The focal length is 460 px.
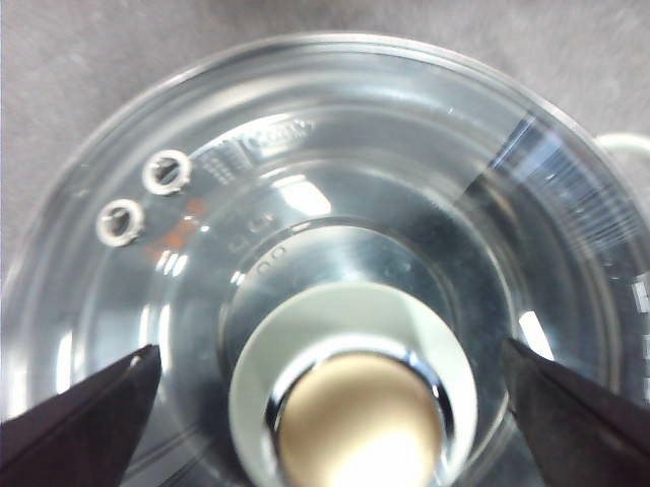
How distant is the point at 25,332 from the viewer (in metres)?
0.16

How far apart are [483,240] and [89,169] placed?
191 mm

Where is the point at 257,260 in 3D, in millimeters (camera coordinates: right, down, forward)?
(-45, 10, 259)

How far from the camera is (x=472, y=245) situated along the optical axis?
0.26 metres

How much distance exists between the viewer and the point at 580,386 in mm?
84

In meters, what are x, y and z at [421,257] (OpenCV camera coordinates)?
(0.048, 0.008, 0.261)

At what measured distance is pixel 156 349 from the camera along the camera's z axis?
11.0cm

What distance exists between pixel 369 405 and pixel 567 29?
0.32m

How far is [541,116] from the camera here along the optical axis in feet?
0.55

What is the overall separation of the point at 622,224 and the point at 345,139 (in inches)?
4.40

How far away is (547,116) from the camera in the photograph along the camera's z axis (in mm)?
166

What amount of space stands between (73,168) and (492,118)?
0.15 metres

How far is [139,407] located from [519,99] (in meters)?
0.15

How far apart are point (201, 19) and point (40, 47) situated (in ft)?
0.36

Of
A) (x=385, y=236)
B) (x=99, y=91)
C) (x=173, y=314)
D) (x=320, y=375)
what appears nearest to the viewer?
(x=320, y=375)

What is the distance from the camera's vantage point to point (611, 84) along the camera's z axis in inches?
12.40

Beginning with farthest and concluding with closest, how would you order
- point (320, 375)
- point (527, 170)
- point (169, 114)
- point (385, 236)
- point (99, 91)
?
point (99, 91), point (385, 236), point (527, 170), point (169, 114), point (320, 375)

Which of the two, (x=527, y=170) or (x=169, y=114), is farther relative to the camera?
(x=527, y=170)

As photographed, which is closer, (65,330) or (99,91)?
(65,330)

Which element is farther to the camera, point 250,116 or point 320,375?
point 250,116

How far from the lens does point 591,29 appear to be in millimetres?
316

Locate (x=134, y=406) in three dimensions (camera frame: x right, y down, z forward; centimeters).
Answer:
(-4.0, 3.3, 9.2)

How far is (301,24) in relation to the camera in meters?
0.31
